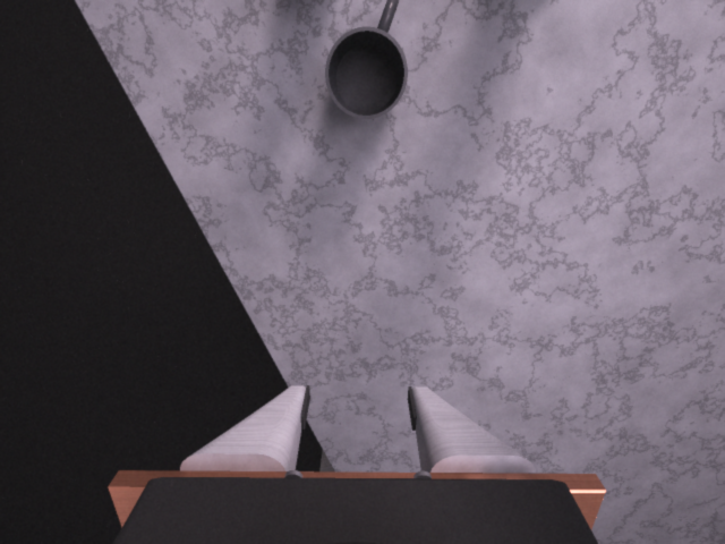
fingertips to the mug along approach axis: 35.1 cm.
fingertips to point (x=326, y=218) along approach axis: 35.8 cm.
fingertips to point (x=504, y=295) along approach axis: 35.6 cm.
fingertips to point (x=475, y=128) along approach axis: 35.4 cm.
